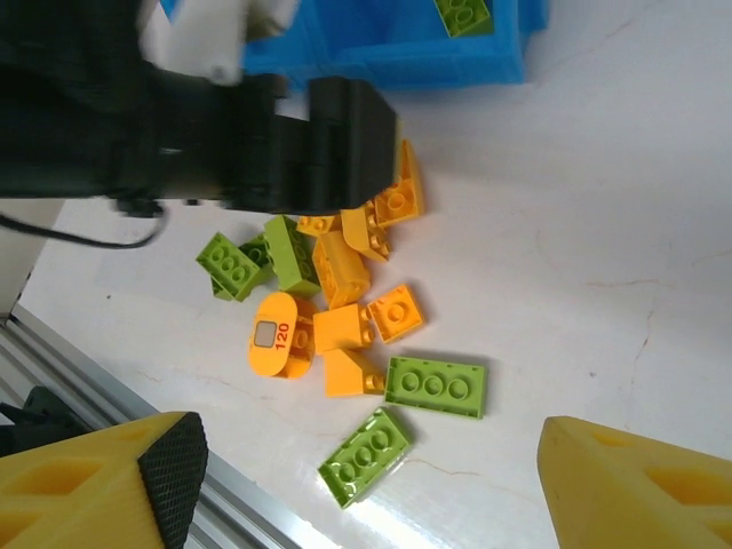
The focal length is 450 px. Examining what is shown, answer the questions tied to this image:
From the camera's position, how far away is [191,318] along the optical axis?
0.420 meters

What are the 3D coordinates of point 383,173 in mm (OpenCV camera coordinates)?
(10, -52, 230)

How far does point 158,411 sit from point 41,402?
0.177m

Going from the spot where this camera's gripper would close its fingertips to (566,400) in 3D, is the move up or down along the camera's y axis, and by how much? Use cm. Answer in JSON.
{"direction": "down", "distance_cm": 4.0}

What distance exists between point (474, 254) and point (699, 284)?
0.127m

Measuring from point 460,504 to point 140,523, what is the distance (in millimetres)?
243

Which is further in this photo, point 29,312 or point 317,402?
point 29,312

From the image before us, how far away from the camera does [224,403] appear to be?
14.76 inches

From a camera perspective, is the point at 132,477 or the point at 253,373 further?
the point at 253,373

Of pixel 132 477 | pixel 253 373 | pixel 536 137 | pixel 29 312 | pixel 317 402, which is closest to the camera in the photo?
pixel 132 477

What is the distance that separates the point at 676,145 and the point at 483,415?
0.200 metres

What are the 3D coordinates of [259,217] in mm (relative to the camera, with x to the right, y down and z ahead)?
(-96, -52, 412)

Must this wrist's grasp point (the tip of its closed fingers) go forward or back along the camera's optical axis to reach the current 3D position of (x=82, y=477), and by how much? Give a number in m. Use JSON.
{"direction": "back", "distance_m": 0.023}

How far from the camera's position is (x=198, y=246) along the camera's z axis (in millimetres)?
441

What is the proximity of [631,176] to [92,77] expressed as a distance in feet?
0.931

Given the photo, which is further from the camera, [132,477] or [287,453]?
[287,453]

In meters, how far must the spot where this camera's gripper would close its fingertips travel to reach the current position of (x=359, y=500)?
0.238

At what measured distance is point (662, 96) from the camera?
0.912 feet

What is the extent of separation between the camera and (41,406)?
47.9 centimetres

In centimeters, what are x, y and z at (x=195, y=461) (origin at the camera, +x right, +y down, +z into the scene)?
(-3.4, 3.8, 9.0)

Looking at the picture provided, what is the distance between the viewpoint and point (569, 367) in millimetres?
263

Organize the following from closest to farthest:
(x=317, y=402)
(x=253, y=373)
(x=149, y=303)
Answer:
1. (x=317, y=402)
2. (x=253, y=373)
3. (x=149, y=303)

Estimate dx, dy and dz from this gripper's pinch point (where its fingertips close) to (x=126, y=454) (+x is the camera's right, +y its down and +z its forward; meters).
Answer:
(-0.039, -0.005, -0.023)

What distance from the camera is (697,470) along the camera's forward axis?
6.9cm

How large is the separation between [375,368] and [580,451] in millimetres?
240

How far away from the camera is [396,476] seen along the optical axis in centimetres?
29.3

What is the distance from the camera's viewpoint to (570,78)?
1.015 ft
